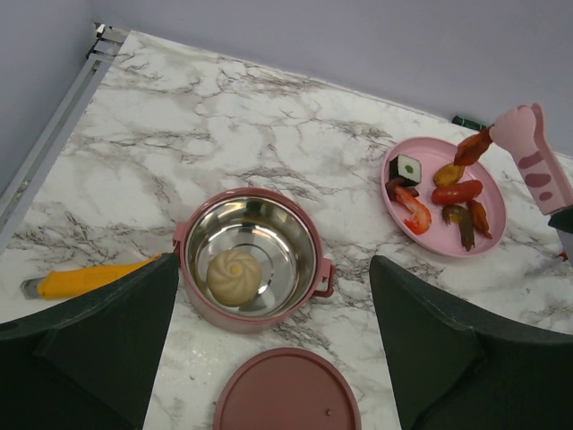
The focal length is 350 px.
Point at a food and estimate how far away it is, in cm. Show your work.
Position in the image: (234, 272)
Opposite edges: (234, 249), (234, 306)
Apparent size = 306 - 249 = 57 px
True size ≈ 6.0 cm
Distance from the camera = focal length · true size / apparent size = 350 · 6.0 / 57 = 36.8 cm
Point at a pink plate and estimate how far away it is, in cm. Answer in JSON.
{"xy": [434, 152], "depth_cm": 55.8}
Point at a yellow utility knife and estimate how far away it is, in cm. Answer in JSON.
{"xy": [74, 282], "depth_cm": 34.7}
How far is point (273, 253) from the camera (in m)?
0.422
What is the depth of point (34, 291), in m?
0.347
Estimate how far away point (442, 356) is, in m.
0.081
